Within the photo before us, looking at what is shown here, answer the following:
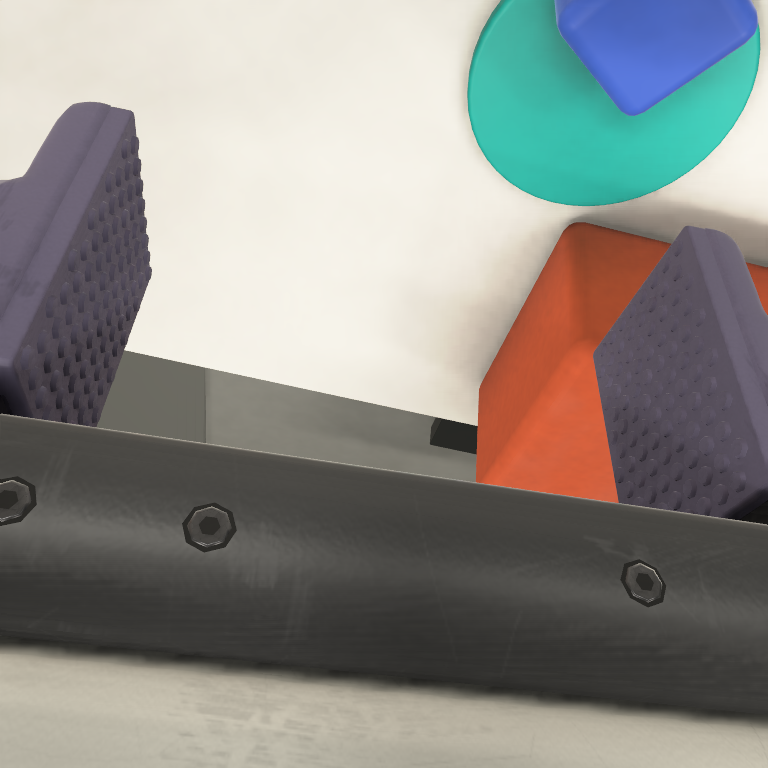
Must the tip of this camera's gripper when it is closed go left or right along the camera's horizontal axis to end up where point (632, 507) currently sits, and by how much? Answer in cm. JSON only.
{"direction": "right", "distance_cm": 2.4}

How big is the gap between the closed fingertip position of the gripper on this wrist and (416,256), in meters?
0.20

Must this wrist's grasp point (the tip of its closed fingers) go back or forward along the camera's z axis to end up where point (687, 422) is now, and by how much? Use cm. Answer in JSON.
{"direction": "back", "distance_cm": 1.9}

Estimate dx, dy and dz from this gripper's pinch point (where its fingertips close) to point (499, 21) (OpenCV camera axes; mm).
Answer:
(36, -97, 100)

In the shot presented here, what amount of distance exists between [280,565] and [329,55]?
0.23m

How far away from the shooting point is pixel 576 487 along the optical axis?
12.50 inches

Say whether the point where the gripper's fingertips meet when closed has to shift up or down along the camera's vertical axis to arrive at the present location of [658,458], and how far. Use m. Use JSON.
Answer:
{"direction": "down", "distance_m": 0.038}

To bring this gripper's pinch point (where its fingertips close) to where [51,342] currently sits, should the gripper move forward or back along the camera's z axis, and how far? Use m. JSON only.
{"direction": "back", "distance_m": 0.041}

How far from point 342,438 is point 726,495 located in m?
1.96

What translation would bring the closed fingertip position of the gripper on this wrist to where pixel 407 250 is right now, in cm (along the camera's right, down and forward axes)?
(0.8, -3.8, 19.1)

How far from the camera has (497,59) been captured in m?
0.24

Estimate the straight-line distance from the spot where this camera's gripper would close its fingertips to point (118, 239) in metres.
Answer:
0.05

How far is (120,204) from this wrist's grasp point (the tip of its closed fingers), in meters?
0.05

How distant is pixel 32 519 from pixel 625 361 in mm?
108

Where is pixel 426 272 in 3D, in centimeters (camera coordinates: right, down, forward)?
(2.1, -5.4, 32.9)

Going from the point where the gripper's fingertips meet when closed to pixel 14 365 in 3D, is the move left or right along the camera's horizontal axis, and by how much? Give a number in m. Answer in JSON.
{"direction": "left", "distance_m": 0.046}

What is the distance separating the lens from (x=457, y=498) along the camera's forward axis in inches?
2.74

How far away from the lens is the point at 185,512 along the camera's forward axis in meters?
0.06

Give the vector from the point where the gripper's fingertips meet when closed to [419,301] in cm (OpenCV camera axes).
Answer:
(1.5, -1.7, 21.6)

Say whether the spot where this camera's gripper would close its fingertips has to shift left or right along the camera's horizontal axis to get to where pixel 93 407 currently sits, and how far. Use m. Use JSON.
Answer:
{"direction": "left", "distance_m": 0.050}
